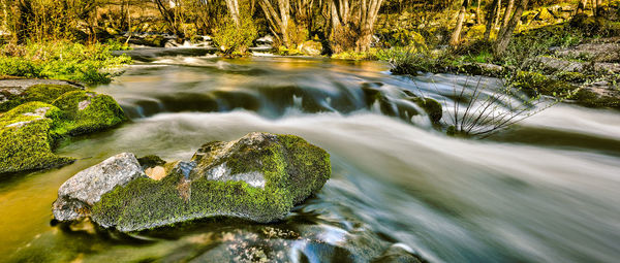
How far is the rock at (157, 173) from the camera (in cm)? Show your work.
Edge pixels: (144, 172), (166, 172)
Physical size ≈ 19.8 cm
Size in pixels = 166 - 144 = 22 px
Focal length ≈ 250 px
Distance = focal length · physical size / size in pixels = 250 · 19.8 / 22 = 225.0 cm
